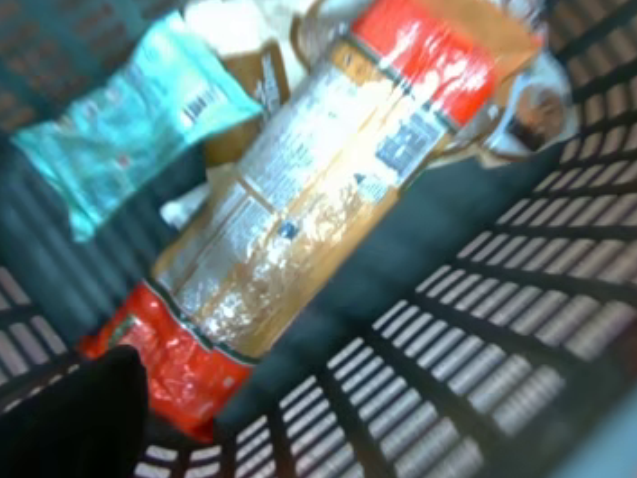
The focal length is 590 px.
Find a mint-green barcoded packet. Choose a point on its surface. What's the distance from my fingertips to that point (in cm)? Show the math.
Where the fingertips would meet: at (383, 379), depth ≈ 9.5 cm
Mint-green barcoded packet: at (172, 100), depth ≈ 35.2 cm
Ahead = object depth − fingertip depth = 35.2 − 9.5 = 25.7 cm
Right of the fingertips ≈ -12.9 cm
Down from the fingertips ≈ -7.7 cm
Total distance = √(ahead² + right² + down²) = √(25.7² + (-12.9)² + (-7.7)²) = 29.8 cm
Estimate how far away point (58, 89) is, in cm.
31.3
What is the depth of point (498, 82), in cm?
33.6
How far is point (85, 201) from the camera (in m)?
0.34
